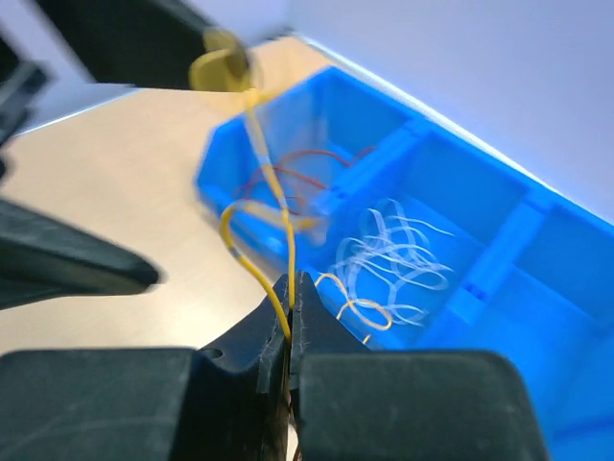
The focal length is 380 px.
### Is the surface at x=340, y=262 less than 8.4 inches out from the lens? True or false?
False.

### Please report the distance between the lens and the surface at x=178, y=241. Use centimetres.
The depth is 44.8 centimetres.

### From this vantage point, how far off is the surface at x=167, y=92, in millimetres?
It's 617 millimetres away.

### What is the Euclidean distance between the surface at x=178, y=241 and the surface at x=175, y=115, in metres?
Roughly 0.241 metres.

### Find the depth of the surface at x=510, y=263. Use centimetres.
33.5 centimetres or so.

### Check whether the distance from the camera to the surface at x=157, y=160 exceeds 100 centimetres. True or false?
False.

